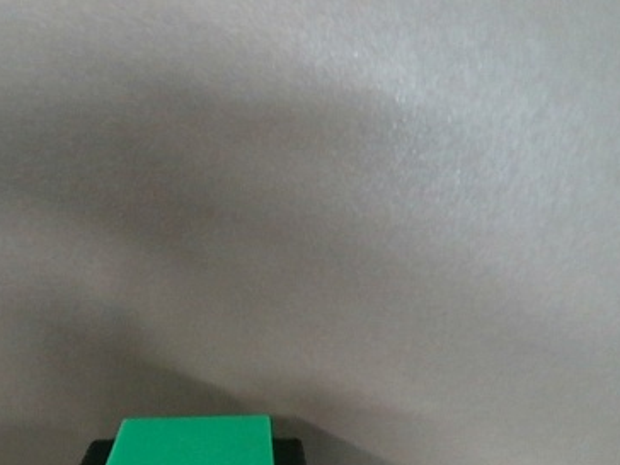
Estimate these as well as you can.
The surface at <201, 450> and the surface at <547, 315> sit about 3 inches from each other.
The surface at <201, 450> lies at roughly 5 inches from the camera.
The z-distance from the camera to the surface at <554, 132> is 6 inches.
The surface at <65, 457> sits 6 inches from the camera.
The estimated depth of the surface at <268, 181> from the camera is 6 inches.
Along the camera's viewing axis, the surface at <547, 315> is 6 inches out.
